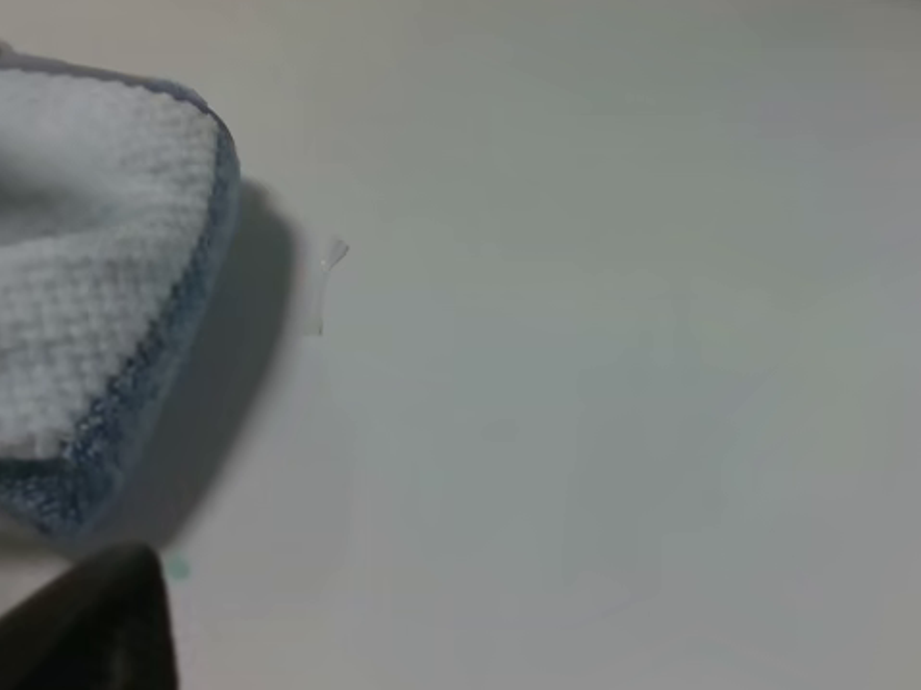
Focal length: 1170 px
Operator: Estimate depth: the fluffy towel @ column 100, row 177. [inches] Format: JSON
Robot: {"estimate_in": 16.1}
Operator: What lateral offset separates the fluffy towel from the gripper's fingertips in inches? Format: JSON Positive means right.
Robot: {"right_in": -6.2}
